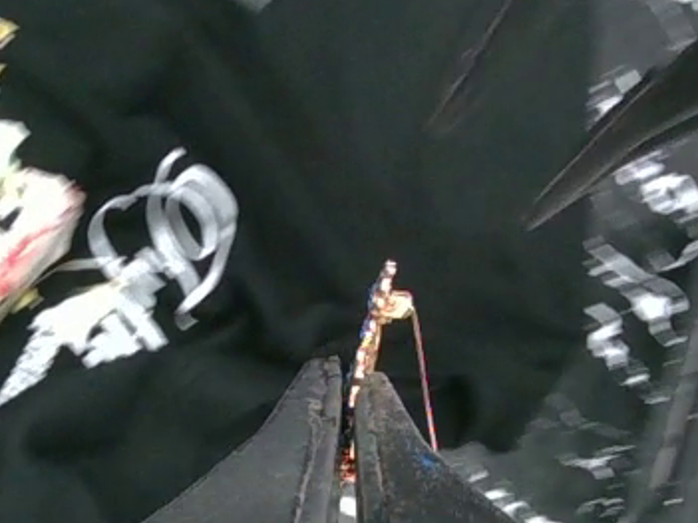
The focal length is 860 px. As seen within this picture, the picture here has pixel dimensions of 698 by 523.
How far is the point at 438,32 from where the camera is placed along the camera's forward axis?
1.550 feet

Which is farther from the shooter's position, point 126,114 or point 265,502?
point 126,114

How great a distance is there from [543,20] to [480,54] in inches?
0.89

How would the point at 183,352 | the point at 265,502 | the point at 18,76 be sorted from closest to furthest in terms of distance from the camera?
the point at 265,502, the point at 18,76, the point at 183,352

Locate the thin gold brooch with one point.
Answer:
[382,317]

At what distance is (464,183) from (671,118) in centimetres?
29.1

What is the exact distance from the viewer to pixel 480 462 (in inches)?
16.96

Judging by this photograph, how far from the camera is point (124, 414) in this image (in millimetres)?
339

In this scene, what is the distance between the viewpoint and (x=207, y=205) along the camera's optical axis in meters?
0.37

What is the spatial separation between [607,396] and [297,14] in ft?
0.87

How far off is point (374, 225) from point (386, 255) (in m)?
0.02

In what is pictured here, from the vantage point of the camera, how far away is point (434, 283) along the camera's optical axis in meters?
0.43

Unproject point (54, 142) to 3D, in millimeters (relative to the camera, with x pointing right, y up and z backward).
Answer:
(-112, 45, -329)

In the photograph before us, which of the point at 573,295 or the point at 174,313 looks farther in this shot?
the point at 573,295

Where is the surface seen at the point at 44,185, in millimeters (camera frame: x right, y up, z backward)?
(-114, 28, -325)

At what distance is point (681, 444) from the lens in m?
0.49

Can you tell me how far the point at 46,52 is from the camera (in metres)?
0.33

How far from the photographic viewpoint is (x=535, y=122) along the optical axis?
19.29 inches
